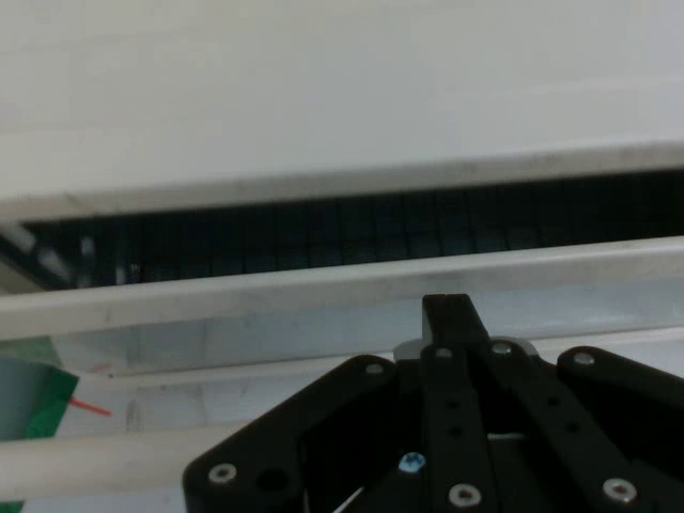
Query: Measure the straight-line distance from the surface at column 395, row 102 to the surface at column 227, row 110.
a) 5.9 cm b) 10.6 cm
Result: a
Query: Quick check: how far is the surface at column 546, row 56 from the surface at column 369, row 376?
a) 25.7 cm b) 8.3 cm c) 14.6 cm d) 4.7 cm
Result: c
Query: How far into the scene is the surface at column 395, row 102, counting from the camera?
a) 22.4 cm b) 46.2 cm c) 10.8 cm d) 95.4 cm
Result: a
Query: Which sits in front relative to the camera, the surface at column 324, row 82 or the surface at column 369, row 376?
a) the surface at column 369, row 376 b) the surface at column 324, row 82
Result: a
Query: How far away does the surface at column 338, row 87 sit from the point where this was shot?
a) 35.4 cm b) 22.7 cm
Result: b
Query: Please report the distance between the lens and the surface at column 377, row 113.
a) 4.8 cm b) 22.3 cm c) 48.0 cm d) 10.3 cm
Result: b
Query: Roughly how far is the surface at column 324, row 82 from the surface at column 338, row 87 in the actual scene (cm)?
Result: 0.5 cm.
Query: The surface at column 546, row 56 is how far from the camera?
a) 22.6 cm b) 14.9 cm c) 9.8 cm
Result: a
